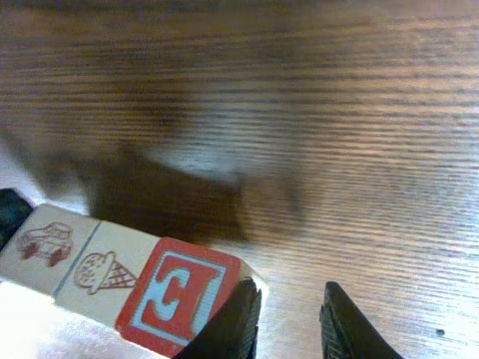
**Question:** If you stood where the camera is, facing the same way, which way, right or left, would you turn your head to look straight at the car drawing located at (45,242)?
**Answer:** left

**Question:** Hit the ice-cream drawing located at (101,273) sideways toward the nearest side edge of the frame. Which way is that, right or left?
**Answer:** left

